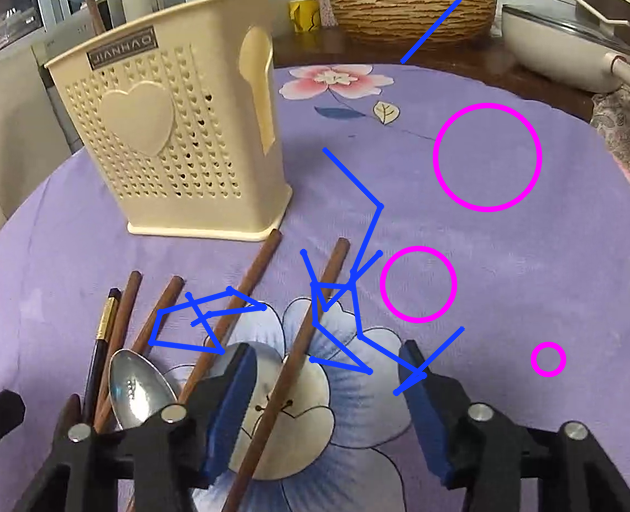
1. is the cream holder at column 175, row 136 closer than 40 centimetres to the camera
Yes
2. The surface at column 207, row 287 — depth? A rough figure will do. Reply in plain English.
Maybe 20 centimetres.
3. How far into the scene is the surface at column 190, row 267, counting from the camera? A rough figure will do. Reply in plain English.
It's 22 centimetres away.
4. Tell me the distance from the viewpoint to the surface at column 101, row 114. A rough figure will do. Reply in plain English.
It's about 17 centimetres away.
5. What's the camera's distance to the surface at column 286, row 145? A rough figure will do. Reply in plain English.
The surface at column 286, row 145 sits about 31 centimetres away.
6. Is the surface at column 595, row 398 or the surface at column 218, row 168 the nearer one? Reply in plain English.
The surface at column 595, row 398, it seems.
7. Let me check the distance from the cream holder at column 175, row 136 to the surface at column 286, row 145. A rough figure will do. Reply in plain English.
It comes to 15 centimetres.
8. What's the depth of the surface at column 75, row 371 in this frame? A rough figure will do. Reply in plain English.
Roughly 17 centimetres.
